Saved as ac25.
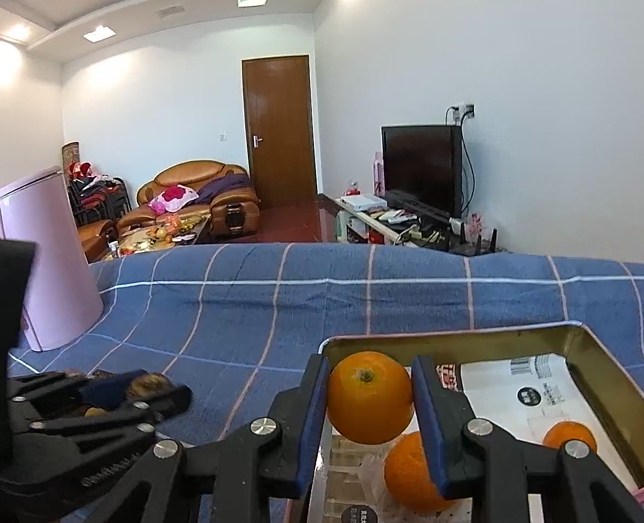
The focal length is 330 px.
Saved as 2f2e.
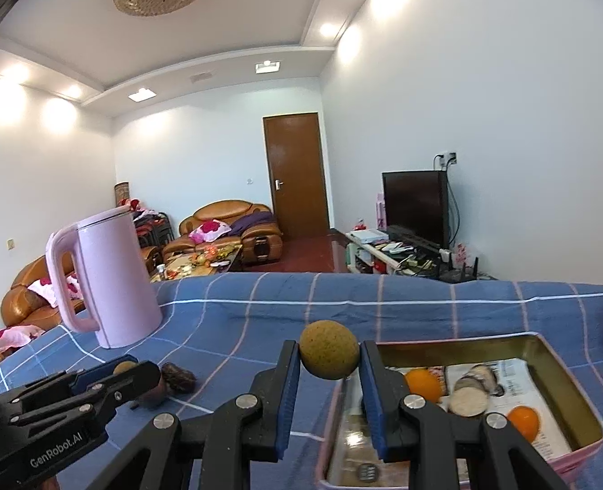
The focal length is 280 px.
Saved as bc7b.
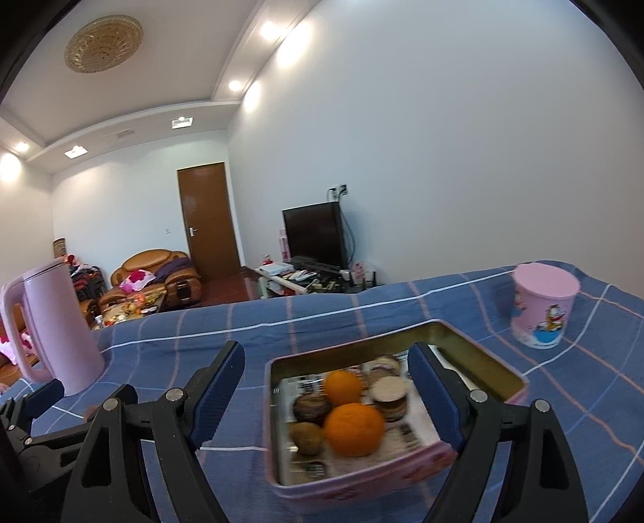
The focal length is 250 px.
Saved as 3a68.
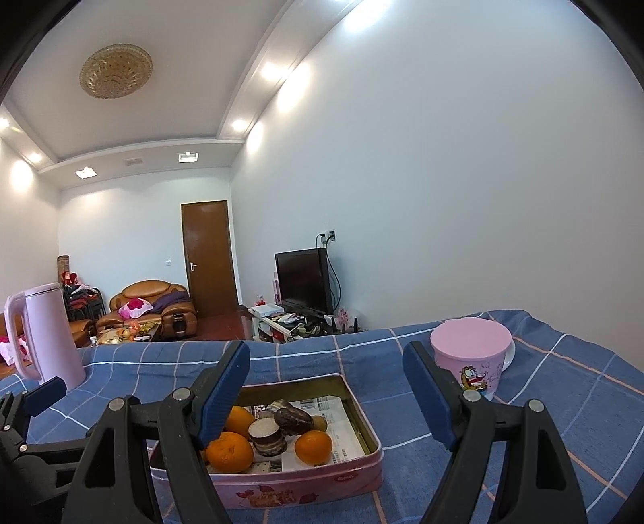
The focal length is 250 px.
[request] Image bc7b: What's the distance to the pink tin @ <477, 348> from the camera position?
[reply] 19.6 cm
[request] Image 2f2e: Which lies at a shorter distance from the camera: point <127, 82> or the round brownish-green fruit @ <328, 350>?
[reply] The round brownish-green fruit @ <328, 350>
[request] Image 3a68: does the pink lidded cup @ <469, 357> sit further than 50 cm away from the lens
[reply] No
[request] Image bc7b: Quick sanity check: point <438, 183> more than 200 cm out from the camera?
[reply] No
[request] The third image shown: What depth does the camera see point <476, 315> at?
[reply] 30.0 cm
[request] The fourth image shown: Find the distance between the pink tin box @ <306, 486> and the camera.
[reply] 13.5 cm
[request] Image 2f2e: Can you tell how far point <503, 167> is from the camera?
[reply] 102.3 cm
